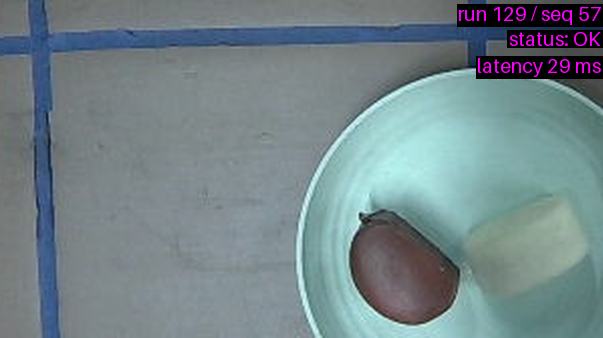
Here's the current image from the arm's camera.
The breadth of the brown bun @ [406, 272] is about 0.061 m.
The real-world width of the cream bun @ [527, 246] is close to 0.041 m.
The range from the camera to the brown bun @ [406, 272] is 0.480 m.
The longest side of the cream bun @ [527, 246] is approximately 0.061 m.
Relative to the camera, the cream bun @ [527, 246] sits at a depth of 0.480 m.
